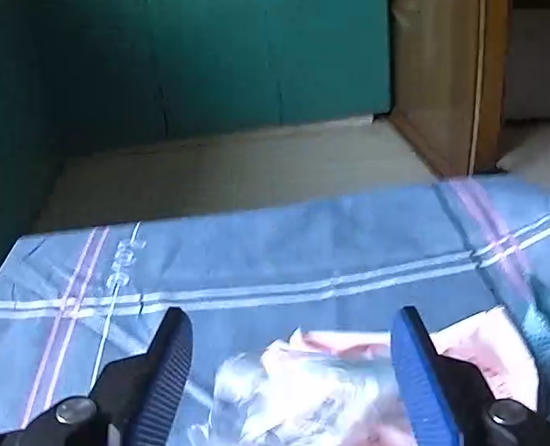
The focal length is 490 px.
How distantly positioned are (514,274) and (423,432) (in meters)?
0.29

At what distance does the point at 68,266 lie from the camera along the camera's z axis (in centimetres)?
40.7

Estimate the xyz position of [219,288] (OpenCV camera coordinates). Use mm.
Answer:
(-42, 50, 369)

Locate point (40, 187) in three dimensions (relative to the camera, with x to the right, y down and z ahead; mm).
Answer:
(-768, -110, 1475)

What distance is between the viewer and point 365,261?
38.2cm

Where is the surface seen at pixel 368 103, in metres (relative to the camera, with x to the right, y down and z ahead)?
(0.357, -0.454, 1.803)

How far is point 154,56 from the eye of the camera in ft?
5.20

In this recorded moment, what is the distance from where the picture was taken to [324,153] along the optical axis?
5.456 feet

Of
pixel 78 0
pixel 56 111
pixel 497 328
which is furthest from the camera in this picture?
pixel 56 111

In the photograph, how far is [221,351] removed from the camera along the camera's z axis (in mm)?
314

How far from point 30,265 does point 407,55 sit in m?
1.49

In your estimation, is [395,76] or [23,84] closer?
[23,84]

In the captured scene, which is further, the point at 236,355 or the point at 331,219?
the point at 331,219

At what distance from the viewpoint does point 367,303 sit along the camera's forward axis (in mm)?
340

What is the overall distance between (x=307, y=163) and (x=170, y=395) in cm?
153.7

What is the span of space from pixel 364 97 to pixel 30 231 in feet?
4.14

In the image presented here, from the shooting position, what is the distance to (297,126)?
1808 mm

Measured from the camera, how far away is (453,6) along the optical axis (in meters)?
1.18

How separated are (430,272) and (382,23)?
1506 millimetres

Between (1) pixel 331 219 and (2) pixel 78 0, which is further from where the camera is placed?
(2) pixel 78 0

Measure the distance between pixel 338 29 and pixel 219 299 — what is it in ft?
4.89

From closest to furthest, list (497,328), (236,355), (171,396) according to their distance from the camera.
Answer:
1. (171,396)
2. (497,328)
3. (236,355)

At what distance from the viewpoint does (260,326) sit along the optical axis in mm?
332
